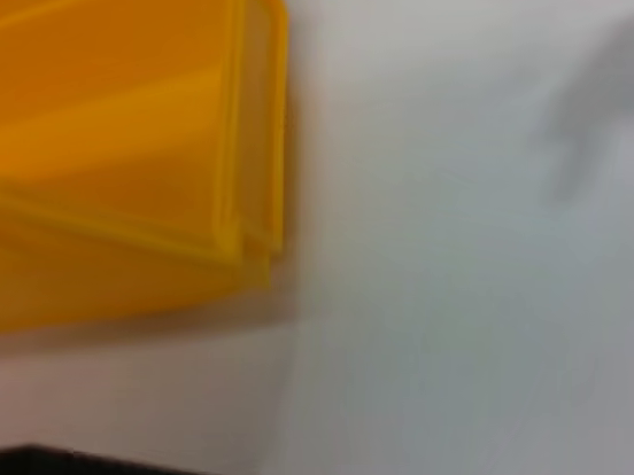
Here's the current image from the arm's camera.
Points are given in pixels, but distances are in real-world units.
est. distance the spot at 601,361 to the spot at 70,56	248mm.
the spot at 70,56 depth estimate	313mm.
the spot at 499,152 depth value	255mm.
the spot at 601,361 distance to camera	215mm.
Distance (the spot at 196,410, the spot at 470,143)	143mm.
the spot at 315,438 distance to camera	241mm.
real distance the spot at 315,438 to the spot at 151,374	76mm.
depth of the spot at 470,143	261mm.
